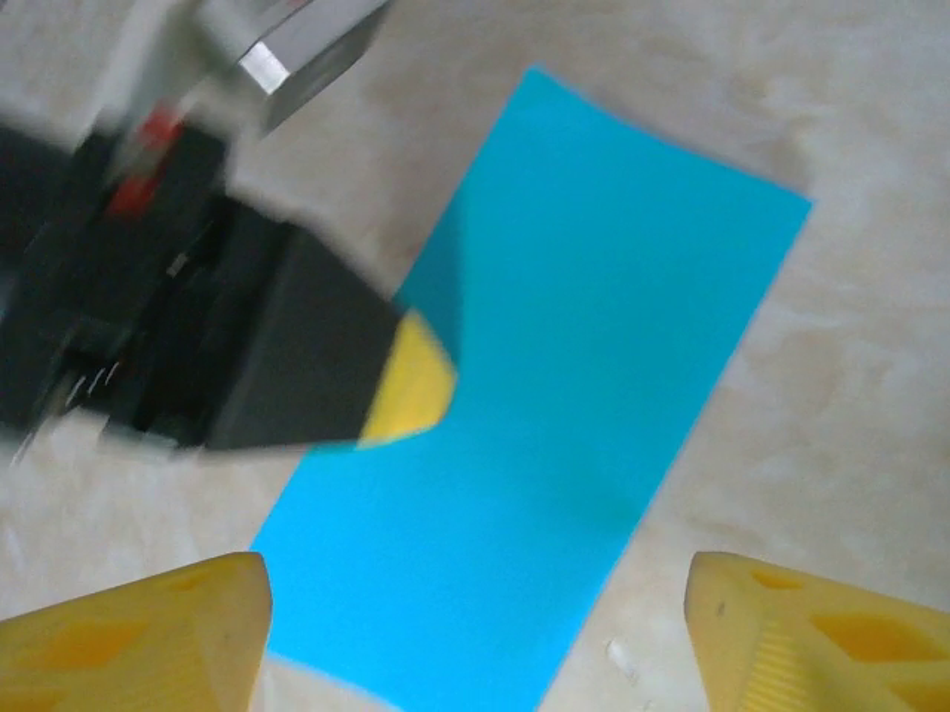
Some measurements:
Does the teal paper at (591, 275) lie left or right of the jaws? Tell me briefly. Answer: I'm going with right.
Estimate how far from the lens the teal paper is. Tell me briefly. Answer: Its depth is about 19.9 centimeters.
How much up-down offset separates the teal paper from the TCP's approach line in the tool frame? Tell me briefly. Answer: About 1.2 centimeters up.
